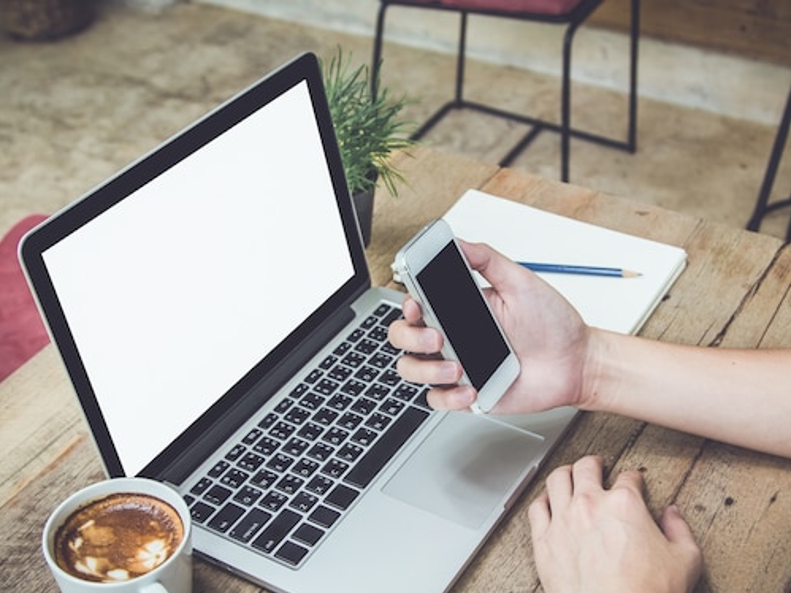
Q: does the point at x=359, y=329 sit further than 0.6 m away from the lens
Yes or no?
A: yes
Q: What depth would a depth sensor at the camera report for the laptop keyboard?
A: Somewhere near 1.020 m.
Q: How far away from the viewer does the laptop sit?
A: The laptop sits about 1.065 m away.
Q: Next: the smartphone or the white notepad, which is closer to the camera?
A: Going with the smartphone.
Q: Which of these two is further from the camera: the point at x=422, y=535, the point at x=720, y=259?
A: It's the point at x=720, y=259.
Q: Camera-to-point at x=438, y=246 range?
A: The point at x=438, y=246 sits about 0.984 m away.
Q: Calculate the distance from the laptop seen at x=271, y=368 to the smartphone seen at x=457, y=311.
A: Estimated: 0.149 m.
